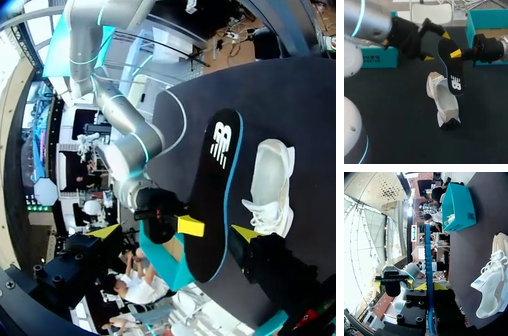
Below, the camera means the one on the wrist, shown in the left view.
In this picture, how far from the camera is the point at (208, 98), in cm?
approx. 54.5 centimeters

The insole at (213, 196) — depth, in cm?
approx. 18.0 centimeters

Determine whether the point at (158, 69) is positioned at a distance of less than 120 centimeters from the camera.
no

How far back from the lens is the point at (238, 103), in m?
approx. 0.424 meters

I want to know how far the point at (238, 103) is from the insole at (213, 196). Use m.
approx. 0.395 meters

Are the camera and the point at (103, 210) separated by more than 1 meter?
yes

